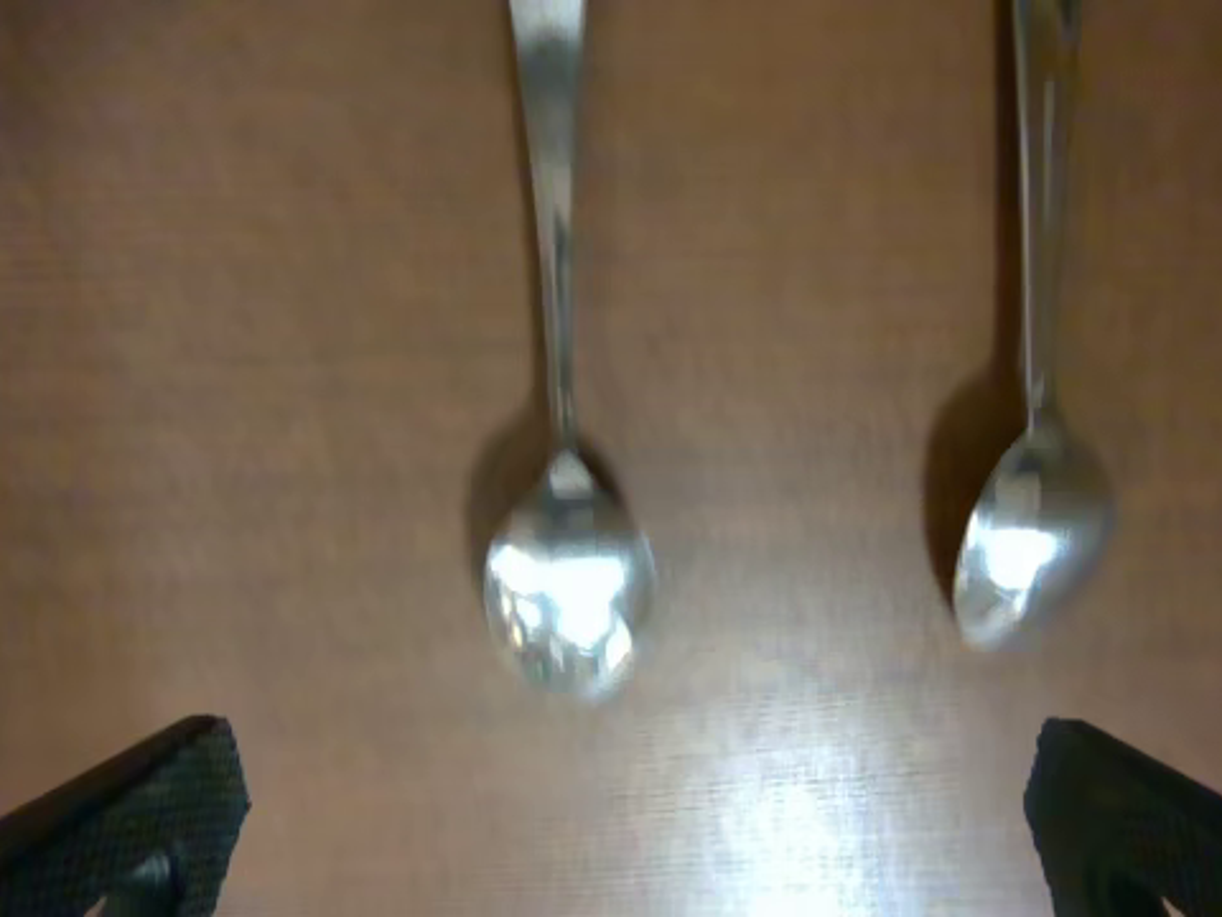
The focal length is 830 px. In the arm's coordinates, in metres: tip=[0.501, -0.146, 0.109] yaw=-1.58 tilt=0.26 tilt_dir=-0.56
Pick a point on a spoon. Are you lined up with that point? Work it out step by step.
Spoon: pixel (568, 571)
Where the gripper would land: (566, 507)
Error right in the image ≈ 0.001 m
Error up in the image ≈ -0.016 m
Image right, in the arm's axes = (cos(yaw), sin(yaw)) = (cos(-1.58), sin(-1.58)) = (-0.009, -1.000)
Image up, in the arm's axes = (-sin(yaw), cos(yaw)) = (1.000, -0.009)
Move = error right * image right + error up * image up = 0.001 * (-0.009, -1.000) + (-0.016) * (1.000, -0.009) = (-0.016, -0.001) m
Goal = tip + move = (0.501, -0.146) + (-0.016, -0.001) = (0.485, -0.147) m
Distance to move = sqrt((-0.016)^2 + (-0.001)^2) = 0.016 m
Lined up (within 0.02 m)? 0.016 < 0.02, so yes
